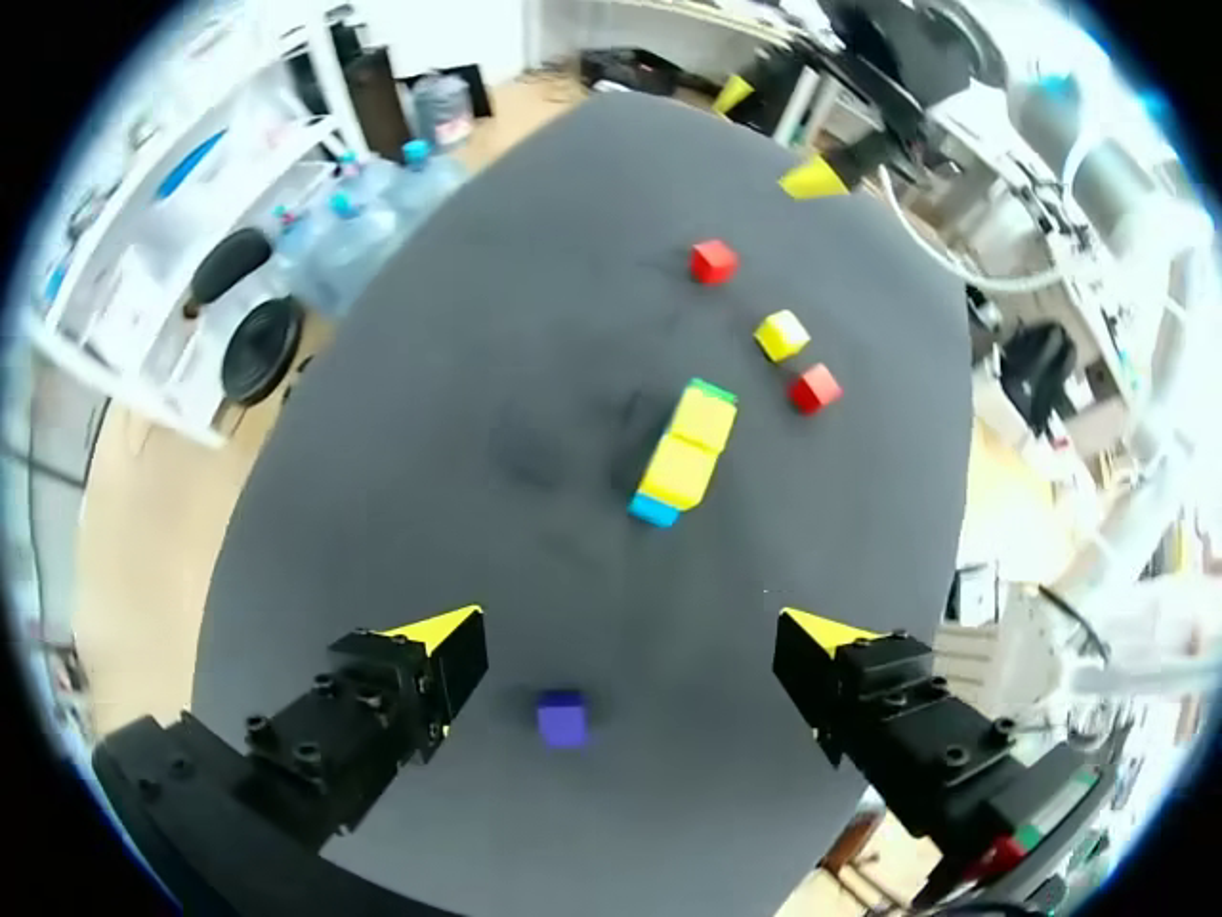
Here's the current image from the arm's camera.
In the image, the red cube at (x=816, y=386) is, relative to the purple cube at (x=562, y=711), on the right.
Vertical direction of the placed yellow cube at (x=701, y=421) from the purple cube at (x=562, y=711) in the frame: up
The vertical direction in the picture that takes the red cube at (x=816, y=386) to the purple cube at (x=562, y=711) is down.
